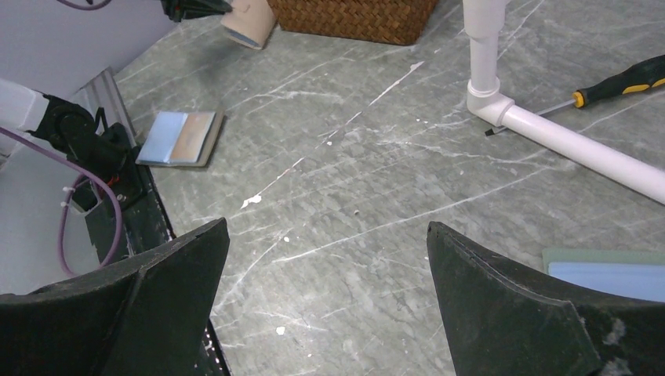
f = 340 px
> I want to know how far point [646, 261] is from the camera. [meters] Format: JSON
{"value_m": 0.301}
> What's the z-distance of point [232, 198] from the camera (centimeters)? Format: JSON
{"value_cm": 48.4}
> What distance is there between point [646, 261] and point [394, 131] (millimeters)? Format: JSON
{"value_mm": 284}
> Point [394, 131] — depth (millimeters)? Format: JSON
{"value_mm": 445}
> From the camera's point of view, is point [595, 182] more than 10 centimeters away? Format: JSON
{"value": true}
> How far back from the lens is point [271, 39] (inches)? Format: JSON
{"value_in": 23.9}
